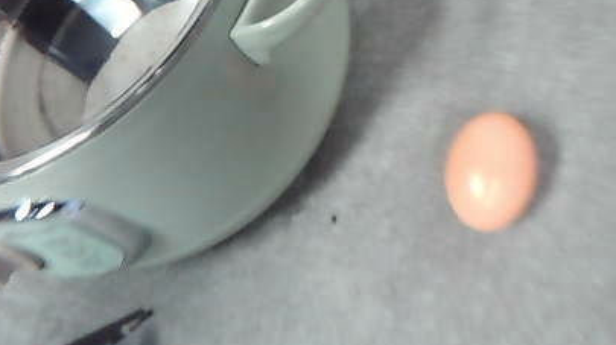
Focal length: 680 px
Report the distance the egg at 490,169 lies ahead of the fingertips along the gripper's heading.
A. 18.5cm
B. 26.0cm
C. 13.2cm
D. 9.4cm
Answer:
A. 18.5cm
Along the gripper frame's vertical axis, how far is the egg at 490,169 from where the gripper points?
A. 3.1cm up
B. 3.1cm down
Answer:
B. 3.1cm down
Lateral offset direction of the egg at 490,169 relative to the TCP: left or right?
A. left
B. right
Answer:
B. right
